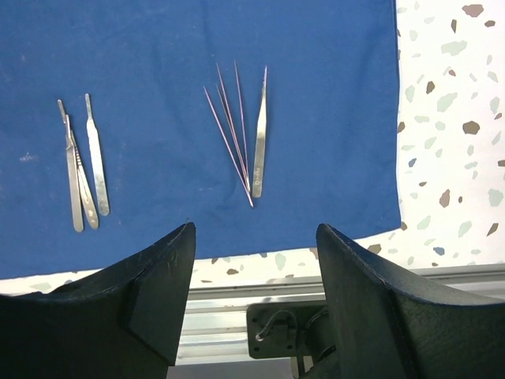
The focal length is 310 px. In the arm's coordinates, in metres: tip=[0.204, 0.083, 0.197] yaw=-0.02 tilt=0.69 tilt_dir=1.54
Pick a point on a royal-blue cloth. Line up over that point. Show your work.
Royal-blue cloth: pixel (197, 47)
Going straight down, the gripper lands at: (255, 179)
Offset right in the image ≈ -0.056 m
Offset up in the image ≈ 0.130 m
Image right, in the arm's axes = (cos(yaw), sin(yaw)) = (cos(-0.02), sin(-0.02)) = (1.000, -0.020)
Image up, in the arm's axes = (-sin(yaw), cos(yaw)) = (0.020, 1.000)
Move = offset right × image right + offset up × image up = -0.056 × (1.000, -0.020) + 0.130 × (0.020, 1.000) = (-0.053, 0.131) m
Goal = tip + move = (0.204, 0.083) + (-0.053, 0.131) = (0.151, 0.214) m
Distance to move = √((-0.053)² + 0.131²) = 0.141 m
Lined up to begin with (within 0.02 m)? 0.141 ≥ 0.02, so no
